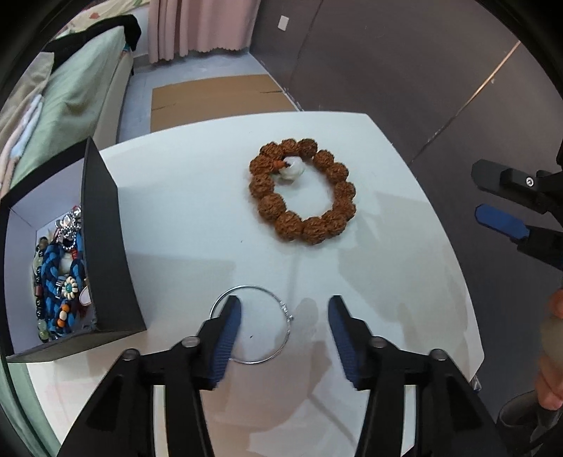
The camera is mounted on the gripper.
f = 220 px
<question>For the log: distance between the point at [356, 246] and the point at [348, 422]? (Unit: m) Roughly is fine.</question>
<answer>The real-world distance between the point at [356, 246] and the point at [348, 422] is approximately 0.14 m.</answer>
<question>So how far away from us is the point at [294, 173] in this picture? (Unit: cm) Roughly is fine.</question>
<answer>The camera is separated from the point at [294, 173] by 16 cm.</answer>
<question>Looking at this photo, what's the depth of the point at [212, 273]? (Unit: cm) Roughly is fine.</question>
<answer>The point at [212, 273] is at a depth of 13 cm.</answer>
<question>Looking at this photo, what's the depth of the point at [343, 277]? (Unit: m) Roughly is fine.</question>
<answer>The camera sees the point at [343, 277] at a depth of 0.15 m.</answer>
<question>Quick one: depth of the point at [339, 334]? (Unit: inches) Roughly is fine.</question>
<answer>The point at [339, 334] lies at roughly 4 in from the camera.</answer>
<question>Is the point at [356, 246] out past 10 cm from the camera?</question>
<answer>Yes</answer>
